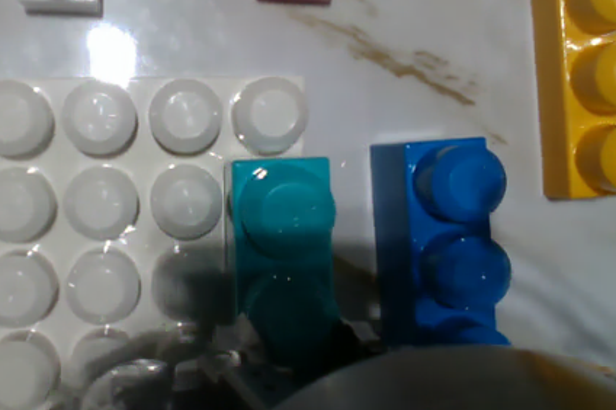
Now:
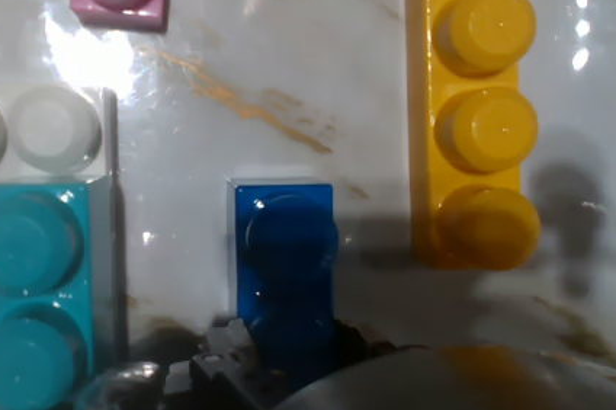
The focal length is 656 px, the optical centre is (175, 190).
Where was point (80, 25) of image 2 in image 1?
[255, 1]
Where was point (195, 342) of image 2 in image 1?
[362, 275]
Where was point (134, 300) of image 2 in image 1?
hidden
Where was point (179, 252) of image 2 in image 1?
[346, 196]
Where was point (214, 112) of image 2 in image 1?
[372, 73]
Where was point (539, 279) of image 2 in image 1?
out of view
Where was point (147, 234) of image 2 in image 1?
hidden
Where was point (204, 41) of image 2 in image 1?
[362, 12]
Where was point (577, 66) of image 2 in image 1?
out of view
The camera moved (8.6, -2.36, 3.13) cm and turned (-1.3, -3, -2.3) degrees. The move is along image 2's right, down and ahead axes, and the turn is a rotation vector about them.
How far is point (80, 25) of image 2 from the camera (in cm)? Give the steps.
Match in image 1: (255, 1)
Lens distortion: small
With the camera's turn undone = (255, 1) rotated by (1.3, 3, 2.3) degrees = (299, -13)
Parallax in x = 299 - 80 = 219 px
Pixels from centre = 299 - 175 = 124 px
Depth = (focal length · move right - pixels from centre · move ahead) / parallax = (656 · 8.6 - 124 · 3.13) / 219 = (5641.6 - 388.12) / 219 = 5253.48 / 219 = 24.0 cm
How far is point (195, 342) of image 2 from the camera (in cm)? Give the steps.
Match in image 1: (362, 275)
Lens distortion: small
With the camera's turn undone = (362, 275) rotated by (1.3, 3, 2.3) degrees = (396, 269)
Parallax in x = 396 - 195 = 201 px
Pixels from centre = 396 - 175 = 221 px
Depth = (focal length · move right - pixels from centre · move ahead) / parallax = (656 · 8.6 - 221 · 3.13) / 201 = (5641.6 - 691.73) / 201 = 4949.87 / 201 = 24.6 cm
